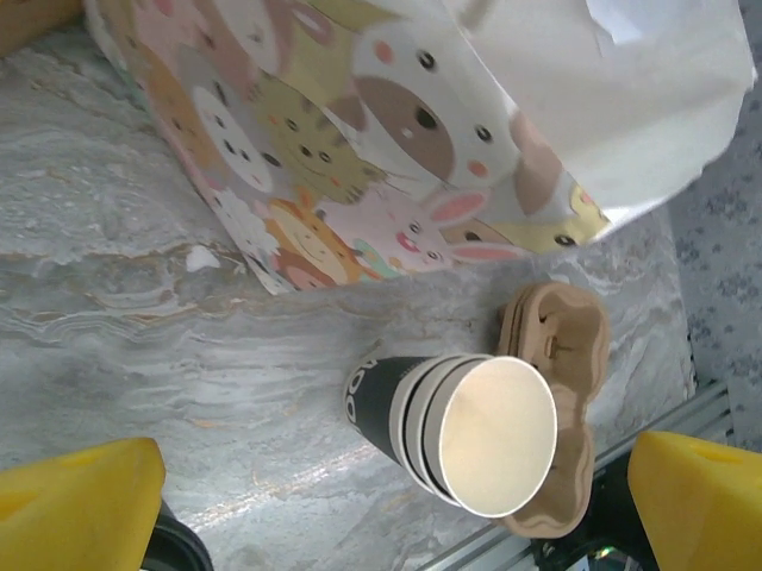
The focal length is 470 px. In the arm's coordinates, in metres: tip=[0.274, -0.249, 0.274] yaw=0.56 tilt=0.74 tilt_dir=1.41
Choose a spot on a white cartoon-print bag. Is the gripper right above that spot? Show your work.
White cartoon-print bag: pixel (353, 136)
Going straight down, the gripper lands at: (197, 367)
Error right in the image ≈ 0.010 m
Error up in the image ≈ 0.084 m
Image right, in the arm's axes = (cos(yaw), sin(yaw)) = (cos(0.56), sin(0.56)) = (0.847, 0.531)
Image up, in the arm's axes = (-sin(yaw), cos(yaw)) = (-0.531, 0.847)
Move = error right × image right + error up × image up = 0.010 × (0.847, 0.531) + 0.084 × (-0.531, 0.847) = (-0.036, 0.076) m
New position = tip + move = (0.274, -0.249) + (-0.036, 0.076) = (0.238, -0.173) m
Distance to move = √((-0.036)² + 0.076²) = 0.084 m
Lined up (within 0.02 m)? 0.084 ≥ 0.02, so no
